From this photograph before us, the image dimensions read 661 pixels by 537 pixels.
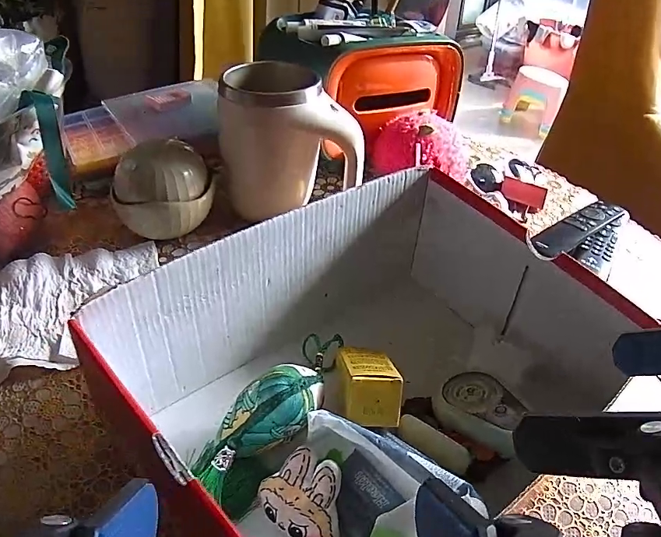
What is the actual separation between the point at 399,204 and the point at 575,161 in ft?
2.31

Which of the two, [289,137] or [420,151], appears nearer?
[289,137]

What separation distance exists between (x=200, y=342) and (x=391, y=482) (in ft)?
0.51

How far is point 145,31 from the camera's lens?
1604 mm

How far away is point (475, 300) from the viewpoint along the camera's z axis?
0.44 meters

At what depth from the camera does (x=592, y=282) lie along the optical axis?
1.148 ft

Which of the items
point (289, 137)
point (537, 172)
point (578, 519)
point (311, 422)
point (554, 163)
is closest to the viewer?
point (311, 422)

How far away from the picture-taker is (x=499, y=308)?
0.42 m

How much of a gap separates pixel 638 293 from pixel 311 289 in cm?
33.5

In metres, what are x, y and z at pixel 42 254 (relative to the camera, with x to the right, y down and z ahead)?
(-0.250, -0.018, 0.468)

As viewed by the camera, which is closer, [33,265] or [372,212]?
[372,212]

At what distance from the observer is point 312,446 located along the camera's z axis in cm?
29.1

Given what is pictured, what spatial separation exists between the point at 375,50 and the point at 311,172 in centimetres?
14.4

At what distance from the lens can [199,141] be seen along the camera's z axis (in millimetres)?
573

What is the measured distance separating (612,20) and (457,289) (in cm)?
69.7

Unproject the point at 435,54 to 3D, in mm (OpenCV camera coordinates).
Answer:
(115, -234, 597)

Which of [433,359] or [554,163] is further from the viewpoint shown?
[554,163]

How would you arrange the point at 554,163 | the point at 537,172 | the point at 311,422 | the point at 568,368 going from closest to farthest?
1. the point at 311,422
2. the point at 568,368
3. the point at 537,172
4. the point at 554,163

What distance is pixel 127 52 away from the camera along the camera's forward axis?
163.8cm

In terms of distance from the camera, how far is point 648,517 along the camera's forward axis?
0.33 m

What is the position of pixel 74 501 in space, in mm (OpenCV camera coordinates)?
(-156, 139, 309)

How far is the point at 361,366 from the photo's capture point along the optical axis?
339mm

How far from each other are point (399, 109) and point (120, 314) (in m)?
0.41
